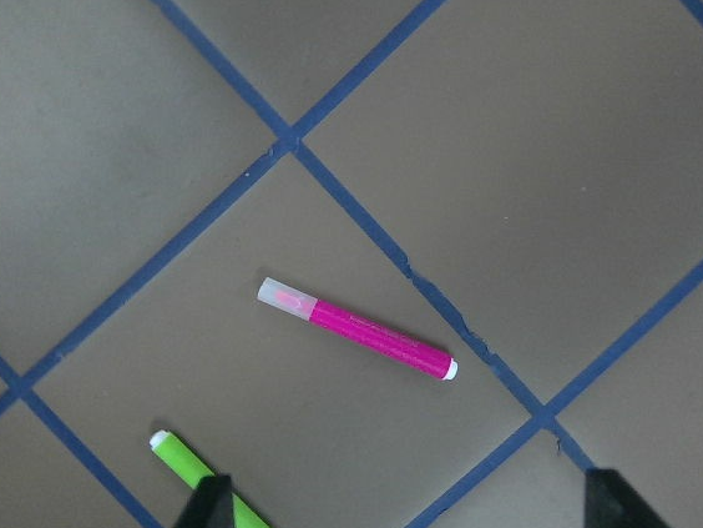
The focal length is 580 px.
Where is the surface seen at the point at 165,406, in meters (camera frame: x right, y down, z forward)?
(-0.118, 0.090, 0.368)

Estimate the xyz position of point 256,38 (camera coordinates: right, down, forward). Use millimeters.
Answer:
(-58, -138, 358)

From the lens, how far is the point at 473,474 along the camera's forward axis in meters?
0.360

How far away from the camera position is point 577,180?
13.80 inches

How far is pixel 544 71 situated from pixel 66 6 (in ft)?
0.968

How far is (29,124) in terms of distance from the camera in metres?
0.367

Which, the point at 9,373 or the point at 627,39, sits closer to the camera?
the point at 627,39

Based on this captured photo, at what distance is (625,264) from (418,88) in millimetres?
165

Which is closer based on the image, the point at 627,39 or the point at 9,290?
the point at 627,39

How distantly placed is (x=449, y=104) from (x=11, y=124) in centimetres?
27.2

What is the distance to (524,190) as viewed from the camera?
35.2 centimetres

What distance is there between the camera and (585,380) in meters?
0.354

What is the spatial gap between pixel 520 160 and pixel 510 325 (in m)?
0.101

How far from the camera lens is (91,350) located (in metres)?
0.370

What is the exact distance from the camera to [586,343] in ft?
1.159

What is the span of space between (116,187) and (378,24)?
0.623 feet

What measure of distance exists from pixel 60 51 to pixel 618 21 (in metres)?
0.341

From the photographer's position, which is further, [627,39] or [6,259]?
[6,259]

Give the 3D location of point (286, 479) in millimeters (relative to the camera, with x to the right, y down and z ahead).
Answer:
(-42, 137, 366)

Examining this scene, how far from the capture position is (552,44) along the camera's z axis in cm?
34.9

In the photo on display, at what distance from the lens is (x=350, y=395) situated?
36.2 cm
